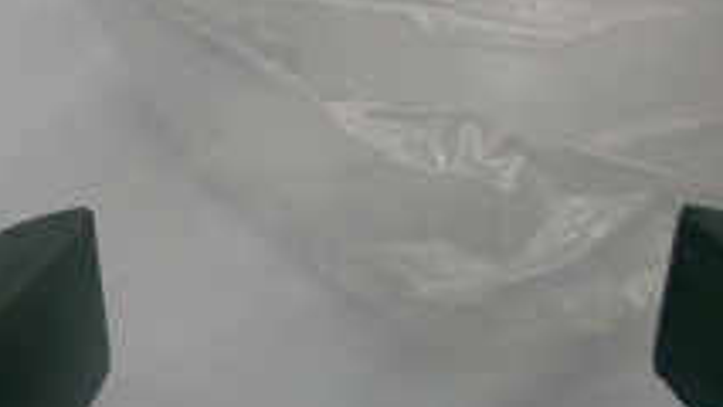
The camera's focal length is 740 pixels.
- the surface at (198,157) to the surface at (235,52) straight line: 4.0 cm.
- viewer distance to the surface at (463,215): 12.7 cm.
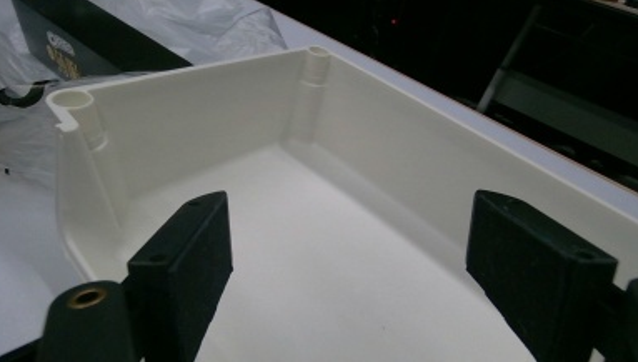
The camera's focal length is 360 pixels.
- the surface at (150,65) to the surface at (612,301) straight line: 28.1 cm.
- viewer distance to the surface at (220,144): 26.5 cm.
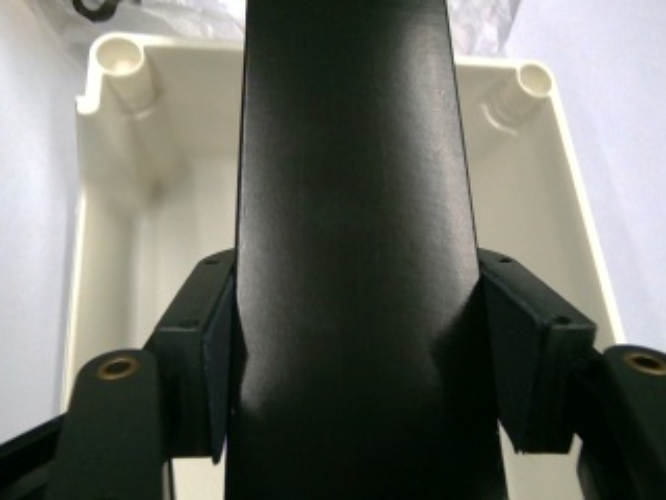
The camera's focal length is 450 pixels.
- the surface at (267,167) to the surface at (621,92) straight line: 33.6 cm.
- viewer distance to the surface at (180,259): 22.5 cm.
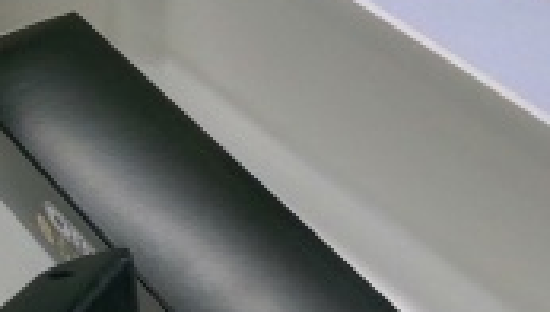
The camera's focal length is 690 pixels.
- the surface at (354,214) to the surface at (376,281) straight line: 3.2 cm.
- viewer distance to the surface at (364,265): 26.7 cm.
